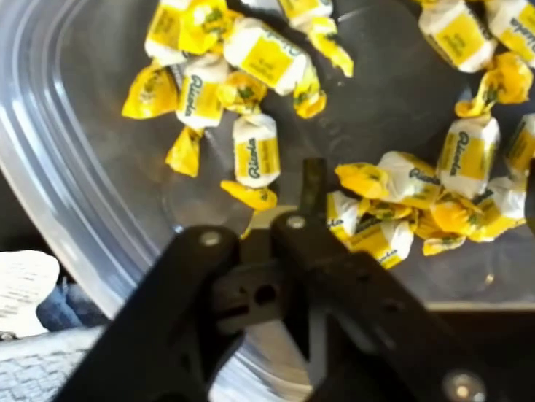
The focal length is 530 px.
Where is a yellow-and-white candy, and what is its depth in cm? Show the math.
Location: (256, 127)
Edge pixels: (254, 114), (258, 187)
Apparent size = sqrt((258 - 254)^2 + (187 - 114)^2) = 73 px
True size ≈ 2.5 cm
Depth = focal length * true size / apparent size = 530 * 2.5 / 73 = 18.2 cm
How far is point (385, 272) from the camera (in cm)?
9.7
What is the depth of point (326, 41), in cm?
16.3
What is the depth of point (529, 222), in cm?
16.3
